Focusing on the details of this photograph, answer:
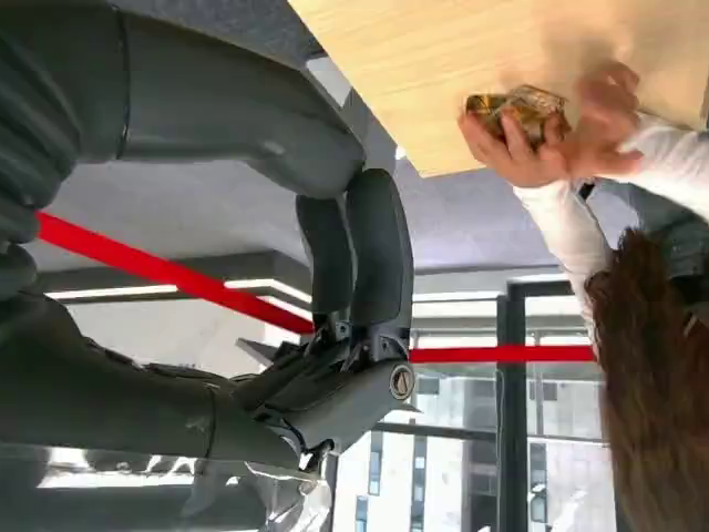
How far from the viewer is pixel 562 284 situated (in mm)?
3837

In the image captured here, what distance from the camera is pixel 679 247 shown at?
75.2 cm

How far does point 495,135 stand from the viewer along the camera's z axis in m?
0.493

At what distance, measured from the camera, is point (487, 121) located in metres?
0.493

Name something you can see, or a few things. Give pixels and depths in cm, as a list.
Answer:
- card [516,108]: 48.6 cm

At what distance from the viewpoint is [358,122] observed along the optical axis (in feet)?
4.959

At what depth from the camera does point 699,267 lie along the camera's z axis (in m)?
0.721

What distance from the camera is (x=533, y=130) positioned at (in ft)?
1.651

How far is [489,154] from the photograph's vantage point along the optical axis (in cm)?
50.0

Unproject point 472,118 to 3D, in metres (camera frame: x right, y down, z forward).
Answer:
(0.121, -0.151, 0.488)
